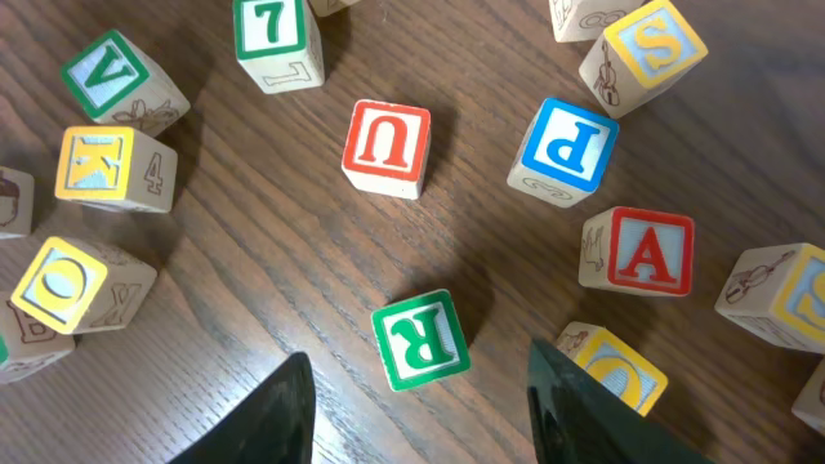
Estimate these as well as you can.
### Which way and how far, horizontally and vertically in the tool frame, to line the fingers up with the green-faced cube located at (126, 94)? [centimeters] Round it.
To center the green-faced cube located at (126, 94) on the tool axis, the gripper moves 12 cm left and 5 cm up.

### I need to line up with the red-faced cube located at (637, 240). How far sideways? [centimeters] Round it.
That's 8 cm right.

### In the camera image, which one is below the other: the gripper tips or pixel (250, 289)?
In the camera image, the gripper tips are below pixel (250, 289).

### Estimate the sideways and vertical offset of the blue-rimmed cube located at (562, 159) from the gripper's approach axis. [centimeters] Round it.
The gripper should go 6 cm right and 3 cm up.

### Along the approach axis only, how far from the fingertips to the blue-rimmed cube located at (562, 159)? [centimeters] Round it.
Close to 8 cm.

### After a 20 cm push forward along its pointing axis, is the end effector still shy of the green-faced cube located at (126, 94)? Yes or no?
No

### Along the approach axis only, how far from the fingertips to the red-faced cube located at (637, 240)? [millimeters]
Close to 64 mm.

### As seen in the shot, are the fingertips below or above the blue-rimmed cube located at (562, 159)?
The fingertips appear below the blue-rimmed cube located at (562, 159) in the shot.

